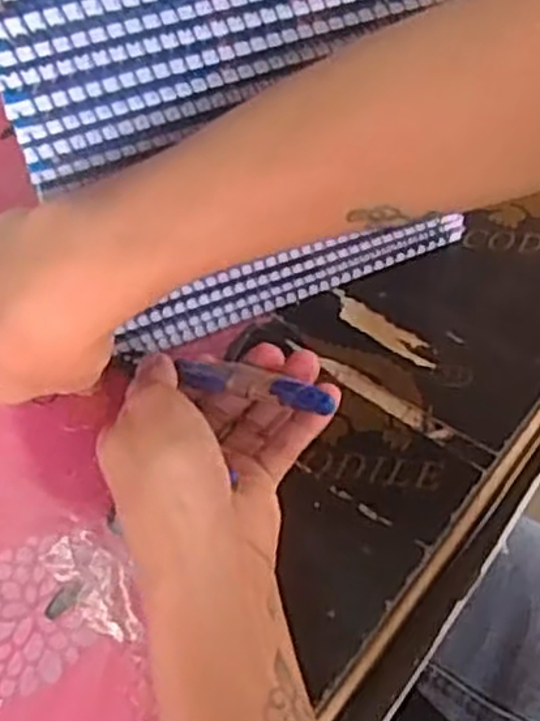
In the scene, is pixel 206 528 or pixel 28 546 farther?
pixel 28 546

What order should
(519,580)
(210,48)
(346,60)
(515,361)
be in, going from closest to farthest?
(346,60) → (210,48) → (515,361) → (519,580)

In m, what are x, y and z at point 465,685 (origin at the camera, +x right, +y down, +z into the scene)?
(0.112, 0.184, 0.526)

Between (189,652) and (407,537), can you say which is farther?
(407,537)

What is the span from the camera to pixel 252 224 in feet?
1.011

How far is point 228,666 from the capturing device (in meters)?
0.317

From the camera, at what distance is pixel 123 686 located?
390 mm

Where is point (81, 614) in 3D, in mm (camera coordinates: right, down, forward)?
(-81, 109, 408)

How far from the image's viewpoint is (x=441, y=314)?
1.531 feet

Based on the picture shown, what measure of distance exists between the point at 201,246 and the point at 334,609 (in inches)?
6.95

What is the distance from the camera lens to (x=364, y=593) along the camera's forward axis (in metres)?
0.401

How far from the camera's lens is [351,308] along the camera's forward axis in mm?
480

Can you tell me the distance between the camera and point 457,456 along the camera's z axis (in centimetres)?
43.1

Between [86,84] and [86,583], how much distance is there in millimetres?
217

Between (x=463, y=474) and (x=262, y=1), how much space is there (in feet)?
0.761

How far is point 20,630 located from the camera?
40.8 centimetres

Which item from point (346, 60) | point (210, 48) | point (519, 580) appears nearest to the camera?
point (346, 60)

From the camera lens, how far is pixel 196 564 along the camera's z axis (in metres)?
0.330

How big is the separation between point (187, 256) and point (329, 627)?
17.7 cm

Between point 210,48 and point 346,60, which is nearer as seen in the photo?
point 346,60

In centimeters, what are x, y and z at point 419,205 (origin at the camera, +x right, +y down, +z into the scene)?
(5.2, -5.4, 30.7)

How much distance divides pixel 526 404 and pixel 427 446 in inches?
2.16

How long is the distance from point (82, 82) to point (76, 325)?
88 millimetres
